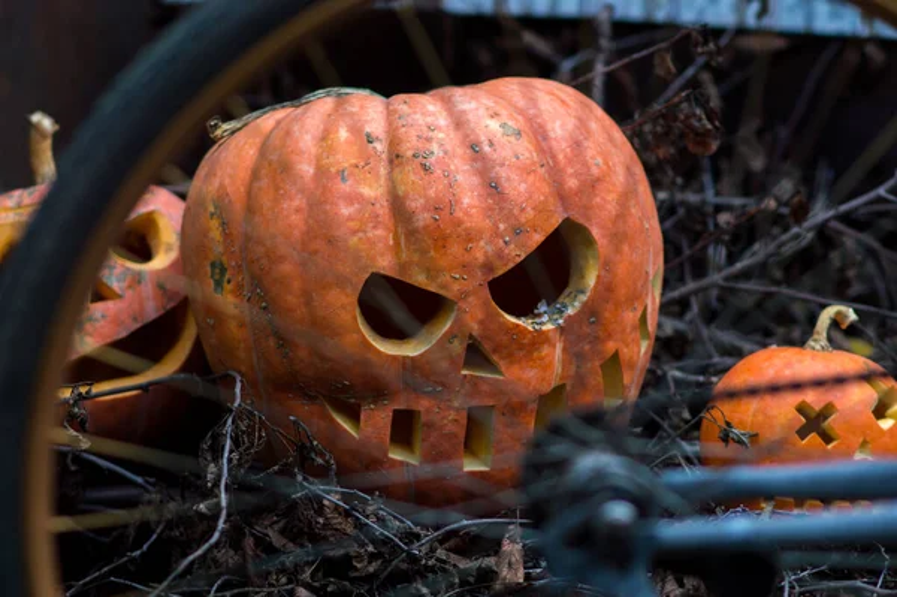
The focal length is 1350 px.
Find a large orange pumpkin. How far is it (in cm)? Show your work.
Pixel: (426, 276)
Edge pixels: (184, 267), (660, 276)
Apparent size = √((660 − 184)² + (276 − 267)²) = 476 px
True size ≈ 32.5 cm
Distance from the camera = focal length × true size ÷ apparent size = 1350 × 32.5 ÷ 476 = 92.2 cm
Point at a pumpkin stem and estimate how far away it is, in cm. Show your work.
Pixel: (242, 121)
Edge pixels: (208, 130), (380, 95)
Apparent size = √((380 − 208)² + (130 − 95)²) = 176 px
True size ≈ 13.3 cm
Distance from the camera = focal length × true size ÷ apparent size = 1350 × 13.3 ÷ 176 = 102.0 cm
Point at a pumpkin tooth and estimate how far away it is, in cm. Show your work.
Pixel: (479, 439)
Edge pixels: (476, 469), (482, 407)
Apparent size = √((482 − 476)² + (469 − 407)²) = 62 px
True size ≈ 4.3 cm
Distance from the camera = focal length × true size ÷ apparent size = 1350 × 4.3 ÷ 62 = 93.6 cm
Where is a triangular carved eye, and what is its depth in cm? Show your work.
Pixel: (549, 279)
Edge pixels: (509, 316), (594, 238)
Apparent size = √((594 − 509)² + (316 − 238)²) = 115 px
True size ≈ 8.4 cm
Distance from the camera = focal length × true size ÷ apparent size = 1350 × 8.4 ÷ 115 = 98.6 cm
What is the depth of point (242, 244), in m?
0.923
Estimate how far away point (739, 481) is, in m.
0.671
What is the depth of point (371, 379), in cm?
90.3
